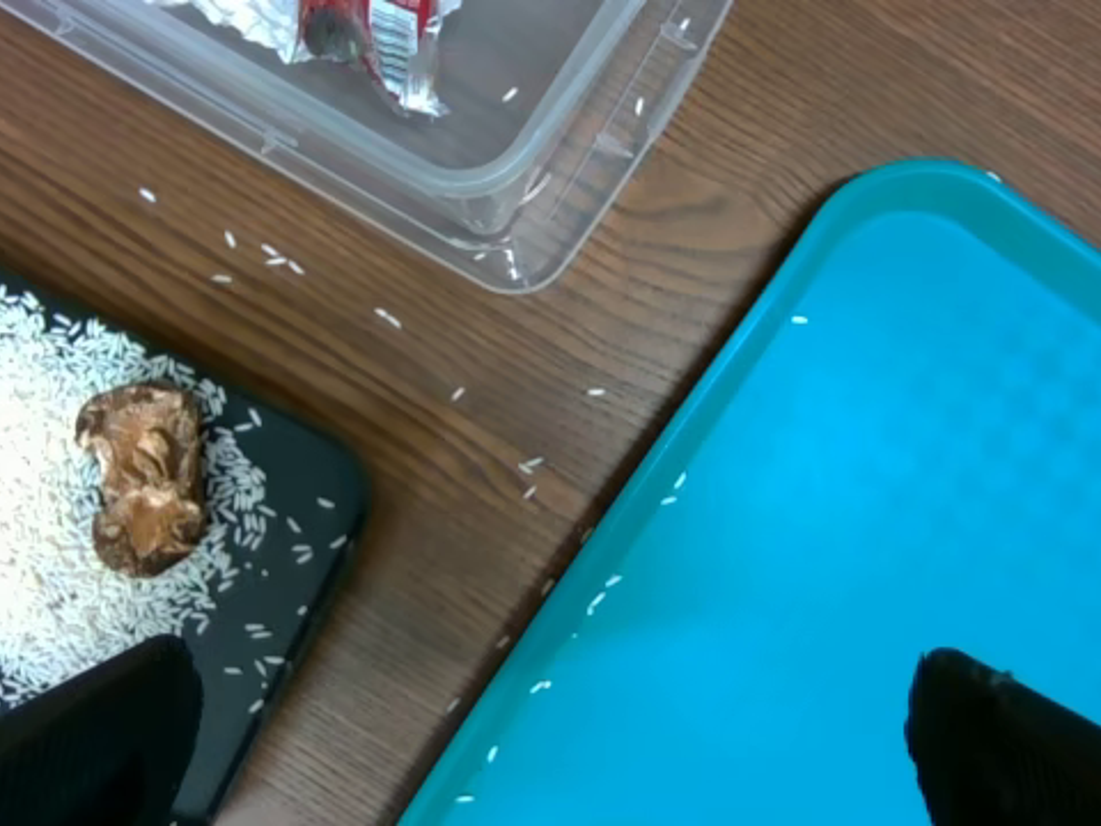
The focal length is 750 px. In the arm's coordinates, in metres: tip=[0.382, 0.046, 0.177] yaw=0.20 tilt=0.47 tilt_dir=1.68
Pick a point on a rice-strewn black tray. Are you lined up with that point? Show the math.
Rice-strewn black tray: at (276, 597)
Where the gripper would land: (531, 513)
Error right in the picture ≈ -0.093 m
Error up in the picture ≈ -0.030 m
Picture right, in the arm's axes = (cos(yaw), sin(yaw)) = (cos(0.20), sin(0.20)) = (0.980, 0.199)
Picture up, in the arm's axes = (-sin(yaw), cos(yaw)) = (-0.199, 0.980)
Move = error right · picture right + error up · picture up = -0.093 · (0.980, 0.199) + (-0.030) · (-0.199, 0.980) = (-0.085, -0.048) m
New position = tip + move = (0.382, 0.046) + (-0.085, -0.048) = (0.297, -0.002) m
Distance to move = √((-0.085)² + (-0.048)²) = 0.098 m
Lined up (within 0.02 m)? 0.098 ≥ 0.02, so no
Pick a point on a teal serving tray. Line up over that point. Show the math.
Teal serving tray: at (964, 466)
Where the gripper would land: (531, 513)
Error right in the picture ≈ 0.163 m
Error up in the picture ≈ 0.019 m
Picture right, in the arm's axes = (cos(yaw), sin(yaw)) = (cos(0.20), sin(0.20)) = (0.980, 0.199)
Picture up, in the arm's axes = (-sin(yaw), cos(yaw)) = (-0.199, 0.980)
Move = error right · picture right + error up · picture up = 0.163 · (0.980, 0.199) + 0.019 · (-0.199, 0.980) = (0.156, 0.051) m
New position = tip + move = (0.382, 0.046) + (0.156, 0.051) = (0.538, 0.097) m
Distance to move = √(0.156² + 0.051²) = 0.164 m
Lined up before moving (within 0.02 m)? 0.164 ≥ 0.02, so no
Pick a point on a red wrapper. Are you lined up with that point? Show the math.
Red wrapper: at (368, 33)
Where the gripper would land: (531, 513)
Error right in the picture ≈ -0.053 m
Error up in the picture ≈ 0.154 m
Picture right, in the arm's axes = (cos(yaw), sin(yaw)) = (cos(0.20), sin(0.20)) = (0.980, 0.199)
Picture up, in the arm's axes = (-sin(yaw), cos(yaw)) = (-0.199, 0.980)
Move = error right · picture right + error up · picture up = -0.053 · (0.980, 0.199) + 0.154 · (-0.199, 0.980) = (-0.083, 0.140) m
New position = tip + move = (0.382, 0.046) + (-0.083, 0.140) = (0.299, 0.186) m
Distance to move = √((-0.083)² + 0.140²) = 0.163 m
Lined up (within 0.02 m)? 0.163 ≥ 0.02, so no
